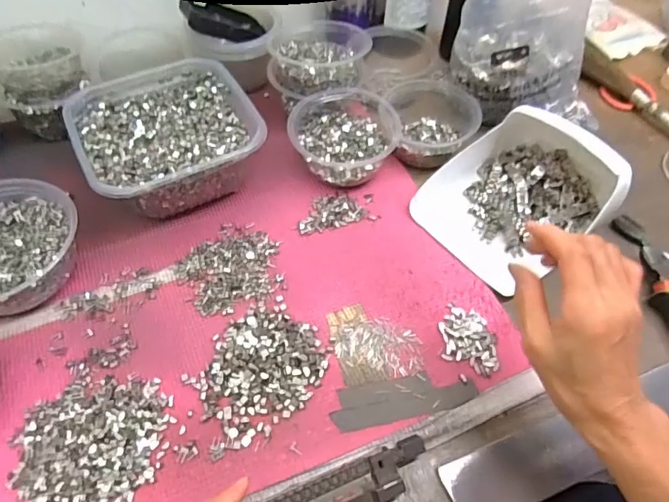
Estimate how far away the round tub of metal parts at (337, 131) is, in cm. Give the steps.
Opposite edges: (286, 130), (401, 130)
Physical span ≈ 13.0 cm
Apparent span = 401 − 286 = 115 px
Focal length ≈ 470 px
Depth = focal length × physical span ÷ apparent span = 470 × 13.0 ÷ 115 = 53.1 cm
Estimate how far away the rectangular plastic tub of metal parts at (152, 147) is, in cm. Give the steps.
Opposite edges: (80, 168), (257, 109)
Physical span ≈ 20.2 cm
Apparent span = √((257 − 80)² + (168 − 109)²) = 187 px
Depth = focal length × physical span ÷ apparent span = 470 × 20.2 ÷ 187 = 50.8 cm
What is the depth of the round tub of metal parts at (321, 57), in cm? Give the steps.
Opposite edges: (269, 47), (372, 47)
Physical span ≈ 12.1 cm
Apparent span = 372 − 269 = 103 px
Depth = focal length × physical span ÷ apparent span = 470 × 12.1 ÷ 103 = 55.2 cm
